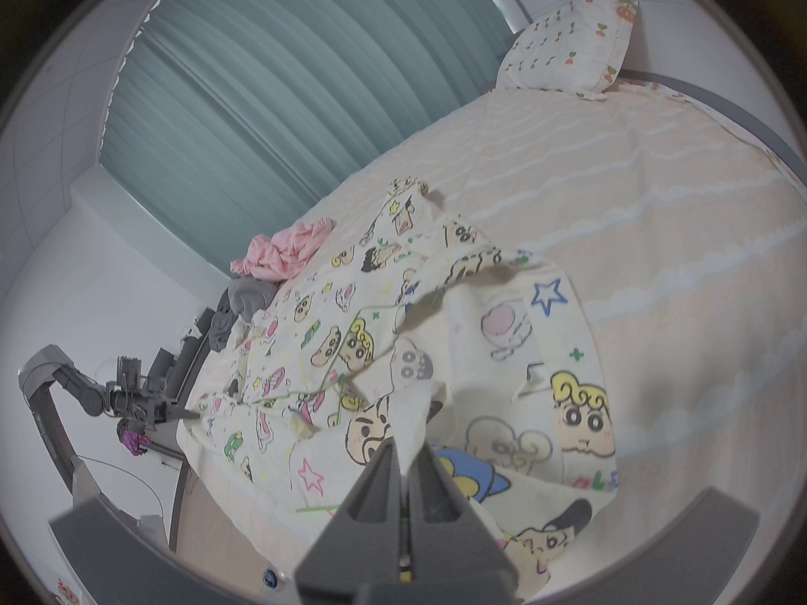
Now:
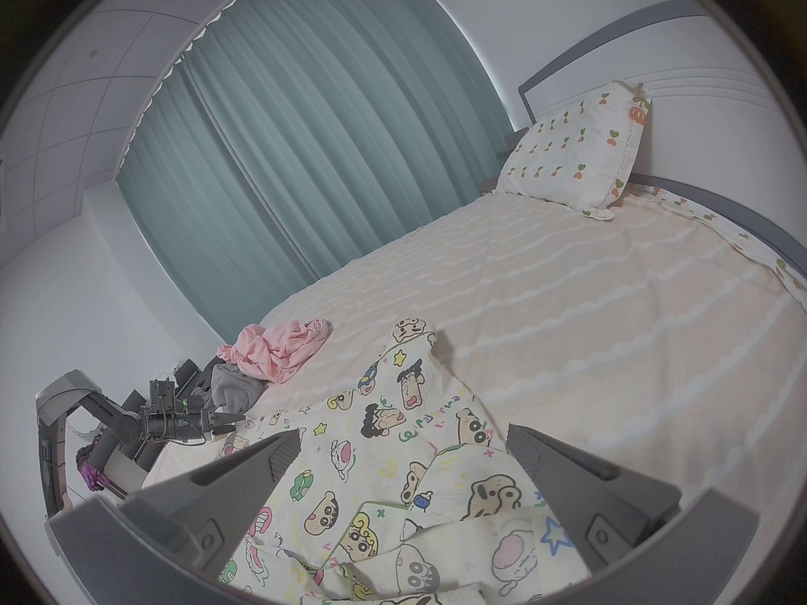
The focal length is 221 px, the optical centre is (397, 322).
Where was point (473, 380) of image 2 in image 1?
[461, 209]
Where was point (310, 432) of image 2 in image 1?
[318, 293]
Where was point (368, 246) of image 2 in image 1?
[367, 158]
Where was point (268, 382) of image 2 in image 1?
[281, 282]
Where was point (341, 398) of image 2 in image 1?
[343, 254]
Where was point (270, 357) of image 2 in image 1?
[280, 257]
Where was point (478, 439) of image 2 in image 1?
[463, 239]
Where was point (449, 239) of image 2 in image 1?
[446, 131]
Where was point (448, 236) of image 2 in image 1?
[445, 129]
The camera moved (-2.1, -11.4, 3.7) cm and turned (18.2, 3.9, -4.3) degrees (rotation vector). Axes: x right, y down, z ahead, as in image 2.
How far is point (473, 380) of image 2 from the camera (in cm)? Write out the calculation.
In image 1: (461, 209)
Lens distortion: too large to triangulate
Depth by eye ≈ 24.5 cm
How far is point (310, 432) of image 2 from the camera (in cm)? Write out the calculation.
In image 1: (318, 293)
Lens distortion: too large to triangulate
Depth by eye ≈ 29.9 cm
